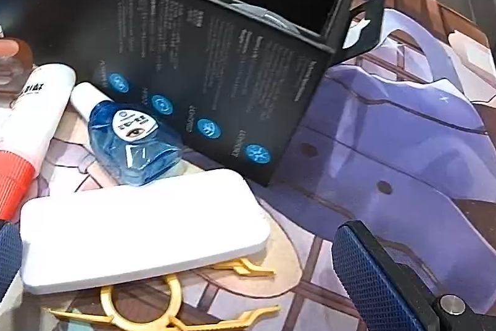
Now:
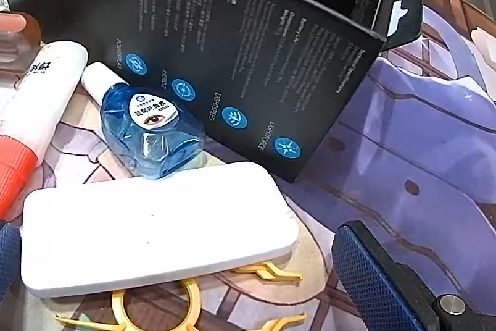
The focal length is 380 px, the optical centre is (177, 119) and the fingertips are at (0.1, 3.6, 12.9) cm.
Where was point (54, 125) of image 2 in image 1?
[48, 140]
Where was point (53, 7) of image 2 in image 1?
[43, 32]
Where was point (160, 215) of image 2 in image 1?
[143, 218]
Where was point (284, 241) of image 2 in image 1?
[258, 238]
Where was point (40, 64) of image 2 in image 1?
[33, 85]
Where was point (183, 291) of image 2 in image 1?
[166, 287]
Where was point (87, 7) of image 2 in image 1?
[73, 32]
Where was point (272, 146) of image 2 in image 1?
[245, 153]
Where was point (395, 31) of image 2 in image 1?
[356, 41]
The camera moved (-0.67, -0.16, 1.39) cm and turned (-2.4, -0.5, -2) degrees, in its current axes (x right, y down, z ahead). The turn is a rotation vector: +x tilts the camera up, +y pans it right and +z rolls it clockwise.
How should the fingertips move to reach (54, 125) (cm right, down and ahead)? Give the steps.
Same point in image 1: (48, 140)
Lens distortion: small
With the camera's turn undone = (48, 140) rotated by (2.4, 0.5, 2) degrees = (51, 120)
Disparity in y = 120 - 125 = -5 px, too small to triangulate
Depth ≈ 13.4 cm
Right of the camera ≈ -4.5 cm
Down from the camera ≈ 0.2 cm
From the fingertips = (right, down, depth) - fingertips = (-4.5, 0.2, 13.4) - (0.1, 3.6, 12.9) = (-4.6, -3.4, 0.5) cm
Between the fingers? no
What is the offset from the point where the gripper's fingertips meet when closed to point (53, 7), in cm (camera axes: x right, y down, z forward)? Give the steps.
Same point in image 1: (43, 32)
Lens distortion: too large to triangulate
Depth ≈ 15.1 cm
Right of the camera ≈ -5.3 cm
Down from the camera ≈ -4.8 cm
From the fingertips = (right, down, depth) - fingertips = (-5.3, -4.8, 15.1) - (0.1, 3.6, 12.9) = (-5.4, -8.4, 2.2) cm
Between the fingers? no
